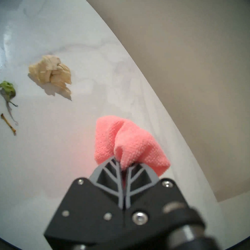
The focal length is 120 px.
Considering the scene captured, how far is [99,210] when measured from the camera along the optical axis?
5.4cm

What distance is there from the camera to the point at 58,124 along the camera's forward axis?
0.565ft

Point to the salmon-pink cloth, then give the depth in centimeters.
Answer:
[129,143], 10.3 centimeters

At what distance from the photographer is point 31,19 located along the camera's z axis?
22.6 cm

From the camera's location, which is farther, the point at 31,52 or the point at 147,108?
the point at 147,108

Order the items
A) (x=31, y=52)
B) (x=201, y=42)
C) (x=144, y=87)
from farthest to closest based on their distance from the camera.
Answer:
(x=201, y=42) → (x=144, y=87) → (x=31, y=52)

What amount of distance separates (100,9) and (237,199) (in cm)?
184.9

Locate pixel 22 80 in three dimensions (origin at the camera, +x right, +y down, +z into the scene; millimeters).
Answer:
(-152, -66, 158)

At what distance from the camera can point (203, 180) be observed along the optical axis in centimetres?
56.4

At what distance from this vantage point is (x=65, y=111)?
0.633ft

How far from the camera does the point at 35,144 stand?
0.449 ft

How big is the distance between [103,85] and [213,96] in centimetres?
69.3

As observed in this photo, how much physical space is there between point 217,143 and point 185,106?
0.32 meters

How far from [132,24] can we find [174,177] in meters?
0.98

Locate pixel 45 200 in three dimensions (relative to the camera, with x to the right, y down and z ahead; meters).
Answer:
(-0.085, 0.081, 0.115)

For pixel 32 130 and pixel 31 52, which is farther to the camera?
pixel 31 52

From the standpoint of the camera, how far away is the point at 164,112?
0.62m

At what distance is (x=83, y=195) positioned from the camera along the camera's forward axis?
0.210 ft
